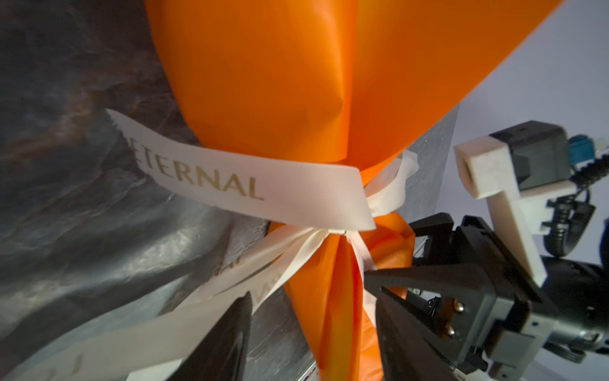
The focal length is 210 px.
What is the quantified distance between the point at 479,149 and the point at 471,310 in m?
0.09

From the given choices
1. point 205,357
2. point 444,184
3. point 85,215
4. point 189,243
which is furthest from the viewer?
point 444,184

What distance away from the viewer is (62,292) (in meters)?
0.09

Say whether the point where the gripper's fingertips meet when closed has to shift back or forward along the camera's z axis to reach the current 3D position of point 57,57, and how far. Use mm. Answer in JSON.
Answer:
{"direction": "back", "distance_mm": 20}

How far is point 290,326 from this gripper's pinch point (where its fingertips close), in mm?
141

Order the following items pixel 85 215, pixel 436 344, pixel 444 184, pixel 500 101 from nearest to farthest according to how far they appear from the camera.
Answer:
pixel 85 215 < pixel 436 344 < pixel 500 101 < pixel 444 184

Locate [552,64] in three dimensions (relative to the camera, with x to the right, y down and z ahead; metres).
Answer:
(0.461, -0.217, 0.404)

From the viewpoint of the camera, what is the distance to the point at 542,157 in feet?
0.39

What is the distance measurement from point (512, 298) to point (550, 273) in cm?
4.9

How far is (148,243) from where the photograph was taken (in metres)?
0.11

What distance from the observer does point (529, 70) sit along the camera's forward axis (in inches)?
16.60

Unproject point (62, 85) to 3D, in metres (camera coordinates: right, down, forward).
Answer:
(-0.088, -0.034, 0.076)

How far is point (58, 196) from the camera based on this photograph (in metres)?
0.08

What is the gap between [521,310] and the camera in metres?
0.12

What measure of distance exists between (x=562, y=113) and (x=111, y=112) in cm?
67.0

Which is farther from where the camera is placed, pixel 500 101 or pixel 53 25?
pixel 500 101

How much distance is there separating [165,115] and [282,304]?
167 mm

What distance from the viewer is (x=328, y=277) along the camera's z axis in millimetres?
149

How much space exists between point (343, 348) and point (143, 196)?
0.15 metres

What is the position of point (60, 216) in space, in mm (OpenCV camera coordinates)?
(-97, 11, 84)

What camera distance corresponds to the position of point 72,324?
9.4cm

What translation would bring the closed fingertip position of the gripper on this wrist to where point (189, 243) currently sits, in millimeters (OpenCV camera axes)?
(-66, -21, 28)

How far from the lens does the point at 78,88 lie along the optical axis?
79 millimetres

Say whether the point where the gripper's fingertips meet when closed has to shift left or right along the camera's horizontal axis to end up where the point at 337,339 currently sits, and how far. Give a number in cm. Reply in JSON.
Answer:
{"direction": "right", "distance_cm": 2.2}

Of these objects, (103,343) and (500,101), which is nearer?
(103,343)

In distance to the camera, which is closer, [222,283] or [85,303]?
[85,303]

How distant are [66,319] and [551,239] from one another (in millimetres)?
270
